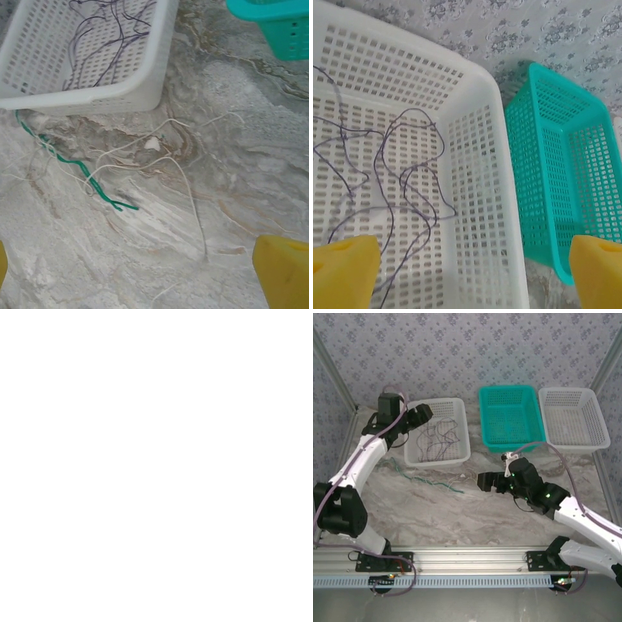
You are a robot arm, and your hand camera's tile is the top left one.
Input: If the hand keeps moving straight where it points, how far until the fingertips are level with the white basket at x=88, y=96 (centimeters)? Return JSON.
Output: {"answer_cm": 17.9}
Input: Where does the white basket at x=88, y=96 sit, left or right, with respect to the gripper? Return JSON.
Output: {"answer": "left"}
